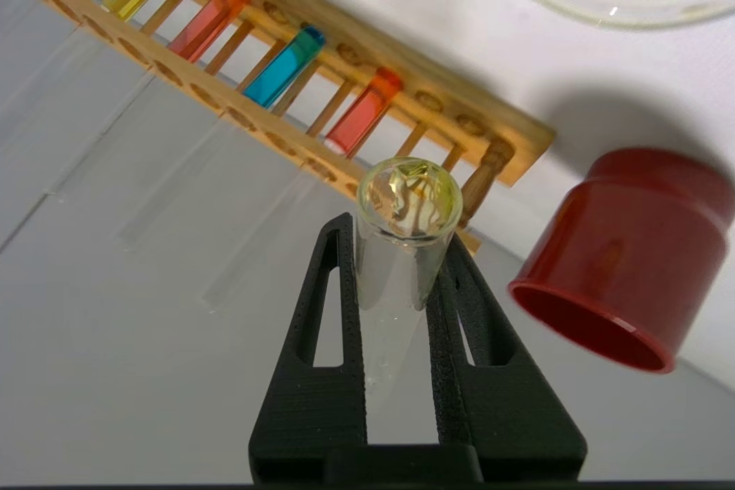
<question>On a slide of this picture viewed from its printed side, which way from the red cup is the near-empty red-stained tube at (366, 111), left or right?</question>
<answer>Left</answer>
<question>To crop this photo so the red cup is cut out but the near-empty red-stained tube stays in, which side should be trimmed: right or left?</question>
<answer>Right</answer>
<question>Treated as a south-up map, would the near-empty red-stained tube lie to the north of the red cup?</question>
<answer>No</answer>
